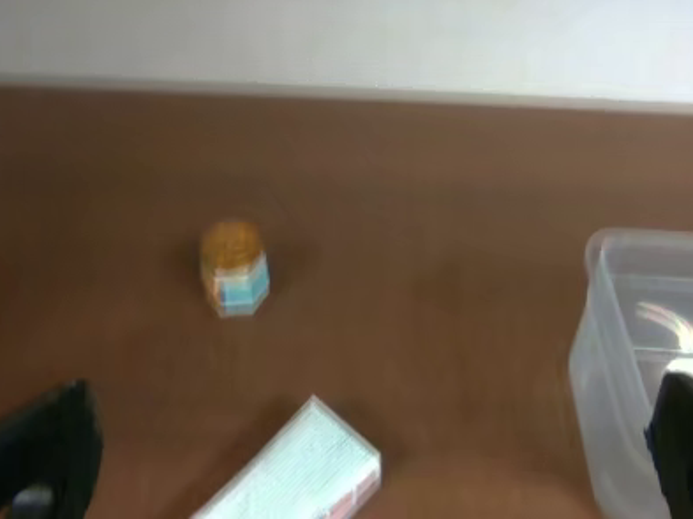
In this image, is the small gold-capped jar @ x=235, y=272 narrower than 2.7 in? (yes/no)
yes
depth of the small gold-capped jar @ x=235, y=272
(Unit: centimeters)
37.6 cm
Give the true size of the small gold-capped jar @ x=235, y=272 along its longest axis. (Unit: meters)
0.067 m
